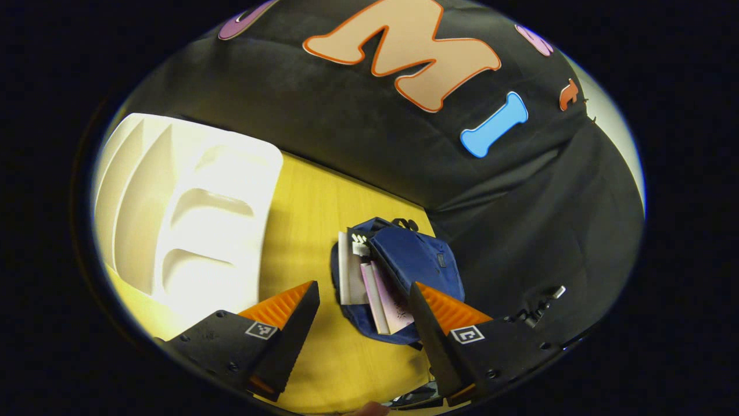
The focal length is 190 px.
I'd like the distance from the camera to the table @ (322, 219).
42 cm

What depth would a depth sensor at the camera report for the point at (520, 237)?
53 cm

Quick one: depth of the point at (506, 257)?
54 cm

